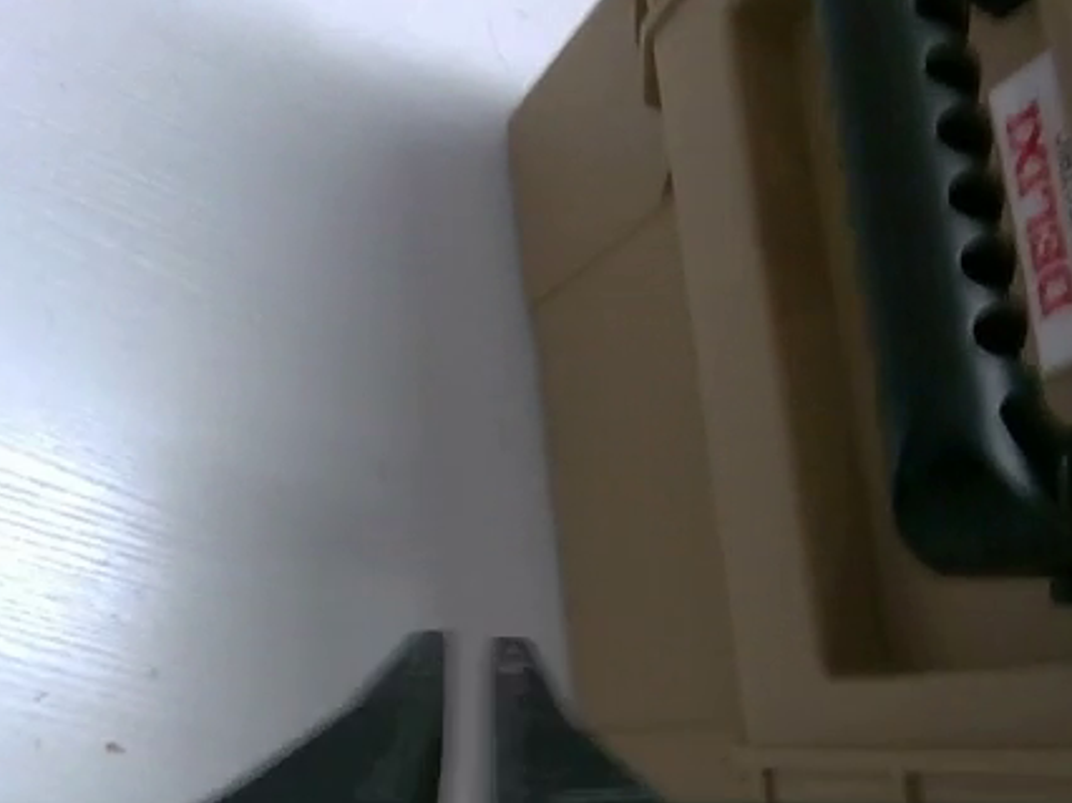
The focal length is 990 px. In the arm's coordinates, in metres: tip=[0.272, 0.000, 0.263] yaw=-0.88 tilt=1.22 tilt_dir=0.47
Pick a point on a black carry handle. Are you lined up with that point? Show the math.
Black carry handle: at (1007, 492)
Going straight down, the gripper lands at: (135, 748)
Error right in the picture ≈ 0.052 m
Error up in the picture ≈ 0.018 m
Picture right, in the arm's axes = (cos(yaw), sin(yaw)) = (cos(-0.88), sin(-0.88)) = (0.637, -0.771)
Picture up, in the arm's axes = (-sin(yaw), cos(yaw)) = (0.771, 0.637)
Move = error right × picture right + error up × picture up = 0.052 × (0.637, -0.771) + 0.018 × (0.771, 0.637) = (0.047, -0.029) m
Goal = tip + move = (0.272, 0.000) + (0.047, -0.029) = (0.319, -0.029) m
Distance to move = √(0.047² + (-0.029)²) = 0.055 m
Lined up (within 0.02 m)? 0.055 ≥ 0.02, so no
